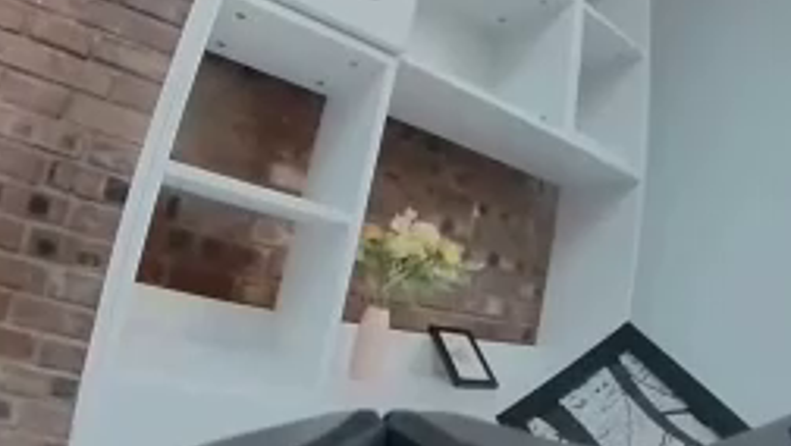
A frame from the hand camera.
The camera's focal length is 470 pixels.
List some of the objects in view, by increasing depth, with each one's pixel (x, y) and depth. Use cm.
pink flower vase: [371, 337]; 77.0 cm
potted white flower: [406, 259]; 81.5 cm
small black photo frame: [466, 365]; 90.2 cm

